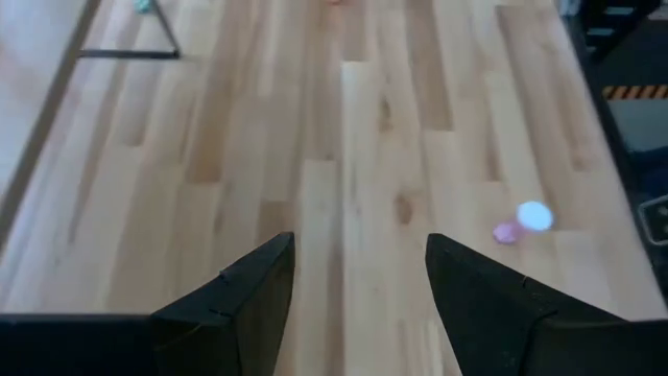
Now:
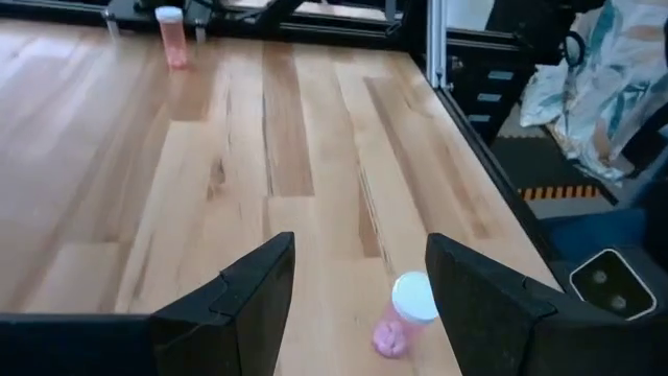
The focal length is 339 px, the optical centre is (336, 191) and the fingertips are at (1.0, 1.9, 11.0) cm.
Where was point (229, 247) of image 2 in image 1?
[402, 171]
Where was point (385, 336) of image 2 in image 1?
[502, 232]
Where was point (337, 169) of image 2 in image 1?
[471, 107]
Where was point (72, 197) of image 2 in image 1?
[297, 128]
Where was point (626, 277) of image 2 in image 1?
out of view
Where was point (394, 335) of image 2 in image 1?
[509, 232]
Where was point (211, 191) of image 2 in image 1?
[382, 125]
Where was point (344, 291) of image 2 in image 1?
[476, 203]
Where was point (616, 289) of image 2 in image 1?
out of view
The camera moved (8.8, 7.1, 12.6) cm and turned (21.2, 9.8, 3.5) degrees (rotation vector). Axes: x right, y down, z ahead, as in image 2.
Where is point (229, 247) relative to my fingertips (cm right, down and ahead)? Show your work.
Match in image 1: (402, 171)
Lens distortion: small
With the camera's turn undone = (402, 171) rotated by (-21.2, -9.8, -3.5) degrees = (347, 297)
Parallax in x = 347 - 229 = 118 px
Pixels from centre = 347 - 336 = 11 px
Depth = (focal length * move right - pixels from centre * move ahead) / parallax = (339 * 8.8 - 11 * 12.6) / 118 = (2983.2 - 138.6) / 118 = 2844.6 / 118 = 24.1 cm
Right of the camera = (x - centre x) * depth / focal length = (229 - 336) * 24.1 / 339 = -7.6 cm
Down from the camera = (y - centre y) * depth / focal length = (247 - 191) * 24.1 / 339 = 4.0 cm
Offset = (right, down, depth) - fingertips = (-7.6, 4.0, 24.1) - (1.0, 1.9, 11.0) = (-8.6, 2.1, 13.1) cm
Between the fingers? no
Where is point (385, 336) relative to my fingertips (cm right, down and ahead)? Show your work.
Match in image 1: (502, 232)
Lens distortion: small
With the camera's turn undone = (502, 232) rotated by (-21.2, -9.8, -3.5) degrees = (455, 354)
Parallax in x = 455 - 385 = 70 px
Pixels from centre = 455 - 336 = 119 px
Depth = (focal length * move right - pixels from centre * move ahead) / parallax = (339 * 8.8 - 119 * 12.6) / 70 = (2983.2 - 1499.4) / 70 = 1483.8 / 70 = 21.2 cm
Right of the camera = (x - centre x) * depth / focal length = (385 - 336) * 21.2 / 339 = 3.1 cm
Down from the camera = (y - centre y) * depth / focal length = (336 - 191) * 21.2 / 339 = 9.1 cm
Offset = (right, down, depth) - fingertips = (3.1, 9.1, 21.2) - (1.0, 1.9, 11.0) = (2.1, 7.2, 10.2) cm
Between the fingers? no
